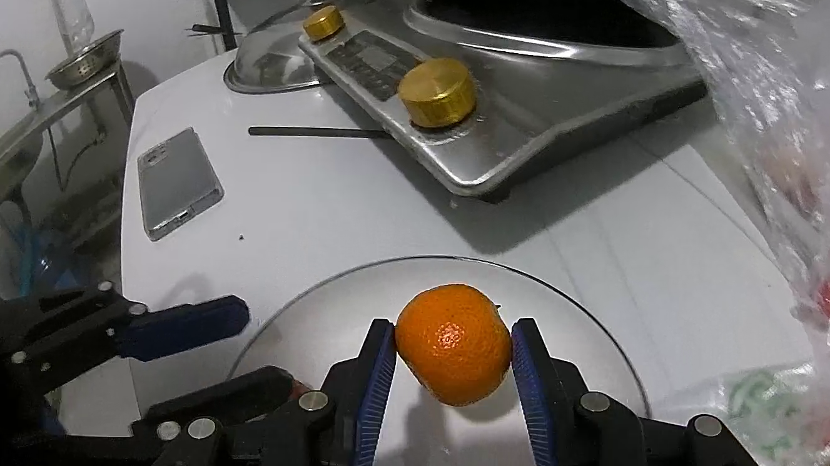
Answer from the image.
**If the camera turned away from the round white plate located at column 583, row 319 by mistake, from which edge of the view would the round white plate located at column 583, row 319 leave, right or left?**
Right.

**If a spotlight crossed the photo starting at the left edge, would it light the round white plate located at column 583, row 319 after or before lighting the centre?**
After.

